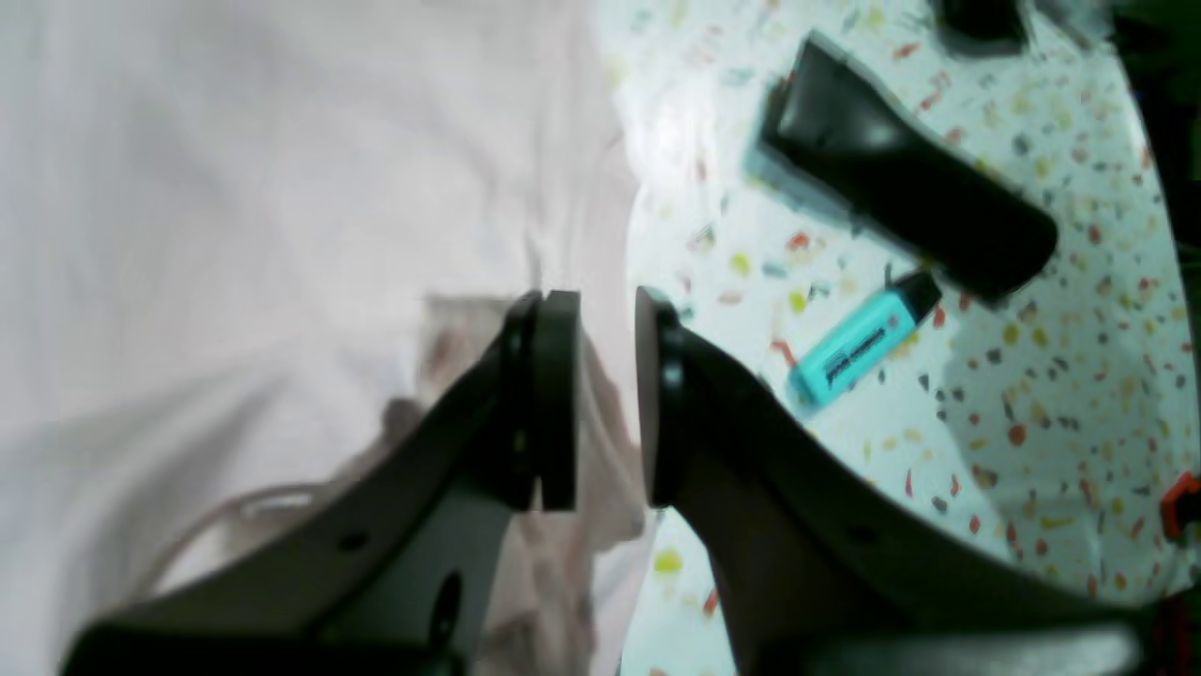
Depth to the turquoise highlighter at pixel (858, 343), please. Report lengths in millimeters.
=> 266
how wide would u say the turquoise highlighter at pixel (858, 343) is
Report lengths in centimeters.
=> 2.8
